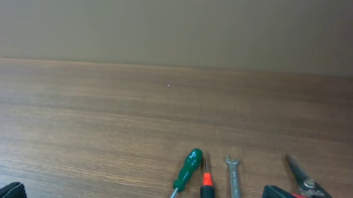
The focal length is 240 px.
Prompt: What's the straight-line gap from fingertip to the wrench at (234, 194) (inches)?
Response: roughly 9.3 inches

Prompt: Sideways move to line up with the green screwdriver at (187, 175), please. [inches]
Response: Probably 2.1 inches right.

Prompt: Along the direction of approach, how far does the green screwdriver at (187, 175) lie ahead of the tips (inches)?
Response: Looks like 6.9 inches.

